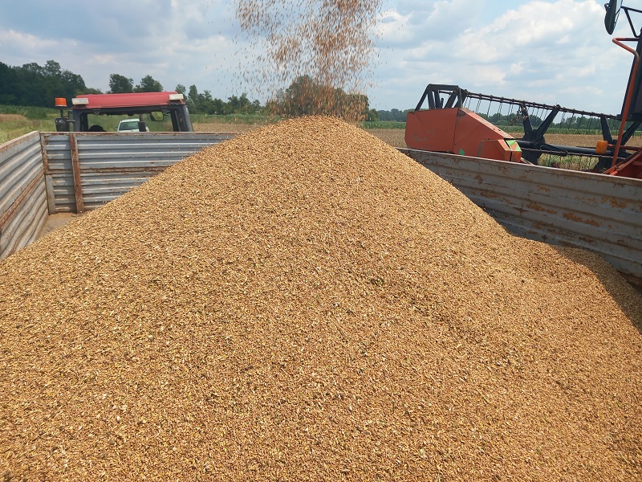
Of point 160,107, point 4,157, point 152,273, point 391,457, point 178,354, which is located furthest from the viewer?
point 160,107

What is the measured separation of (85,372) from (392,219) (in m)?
1.96

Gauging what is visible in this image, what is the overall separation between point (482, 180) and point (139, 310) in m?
3.43

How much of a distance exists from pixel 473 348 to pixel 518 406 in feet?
1.12

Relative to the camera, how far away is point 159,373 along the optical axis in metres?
1.89

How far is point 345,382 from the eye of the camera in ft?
6.20

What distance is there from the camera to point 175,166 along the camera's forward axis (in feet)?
12.6

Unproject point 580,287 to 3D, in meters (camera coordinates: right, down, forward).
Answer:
(1.82, 0.32, 2.94)

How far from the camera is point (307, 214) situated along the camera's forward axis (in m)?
2.73

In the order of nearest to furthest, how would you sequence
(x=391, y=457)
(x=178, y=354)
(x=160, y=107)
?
(x=391, y=457), (x=178, y=354), (x=160, y=107)

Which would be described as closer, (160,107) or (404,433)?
(404,433)

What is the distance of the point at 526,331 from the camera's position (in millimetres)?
2357

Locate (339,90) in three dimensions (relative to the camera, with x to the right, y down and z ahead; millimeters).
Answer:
(211, -1687, 4688)

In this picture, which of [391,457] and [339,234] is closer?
[391,457]

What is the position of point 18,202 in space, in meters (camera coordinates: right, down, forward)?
(-2.79, -0.36, 3.86)

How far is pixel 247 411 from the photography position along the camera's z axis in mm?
1772

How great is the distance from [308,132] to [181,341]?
2219 mm

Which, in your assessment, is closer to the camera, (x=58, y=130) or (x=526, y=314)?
(x=526, y=314)

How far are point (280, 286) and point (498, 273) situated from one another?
1.48 metres

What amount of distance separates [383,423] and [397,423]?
58 mm

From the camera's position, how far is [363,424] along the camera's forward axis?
1.75 meters

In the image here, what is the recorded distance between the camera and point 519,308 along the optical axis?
2.52 metres

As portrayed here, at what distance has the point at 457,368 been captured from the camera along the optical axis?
2.03 m
